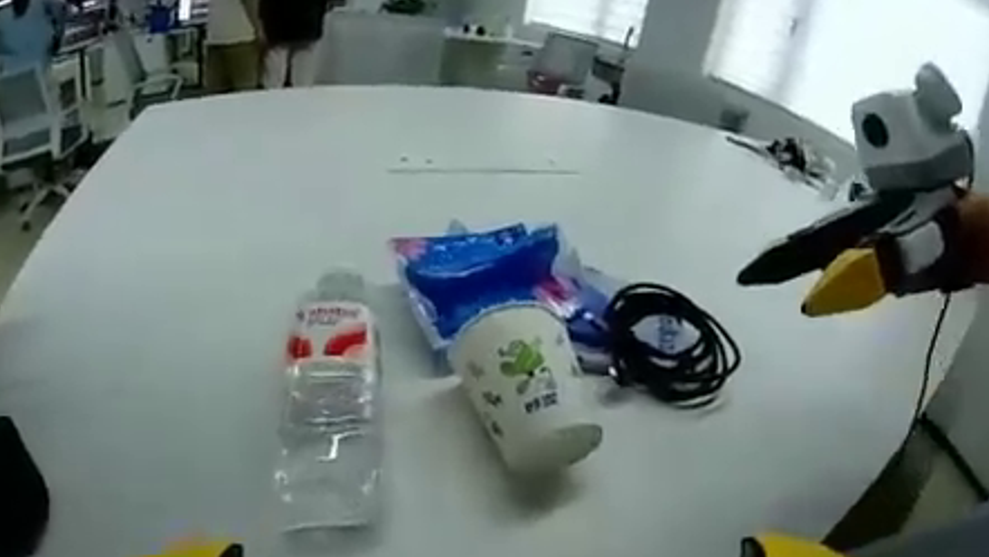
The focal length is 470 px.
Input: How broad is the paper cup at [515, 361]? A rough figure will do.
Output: 6 cm
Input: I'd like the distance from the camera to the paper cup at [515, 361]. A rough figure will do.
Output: 24 cm
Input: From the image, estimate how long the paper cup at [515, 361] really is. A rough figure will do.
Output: 9 cm
